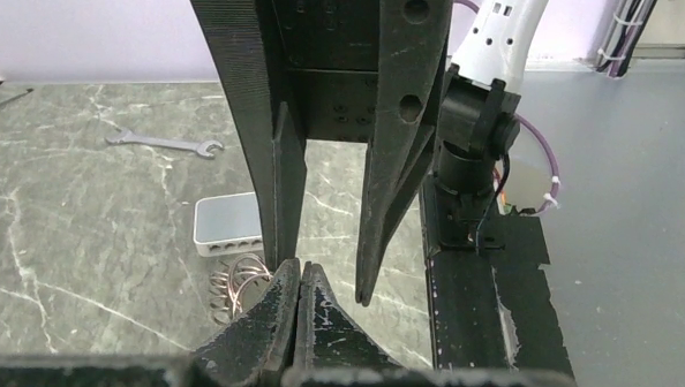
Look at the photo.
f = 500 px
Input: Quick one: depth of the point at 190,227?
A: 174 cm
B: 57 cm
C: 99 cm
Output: B
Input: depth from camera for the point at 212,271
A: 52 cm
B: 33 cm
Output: A
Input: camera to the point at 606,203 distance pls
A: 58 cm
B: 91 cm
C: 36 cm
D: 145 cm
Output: A
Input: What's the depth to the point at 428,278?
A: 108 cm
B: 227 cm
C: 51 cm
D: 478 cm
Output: C
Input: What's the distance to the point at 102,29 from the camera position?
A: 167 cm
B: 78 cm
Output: B
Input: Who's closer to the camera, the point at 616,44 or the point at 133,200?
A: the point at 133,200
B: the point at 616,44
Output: A
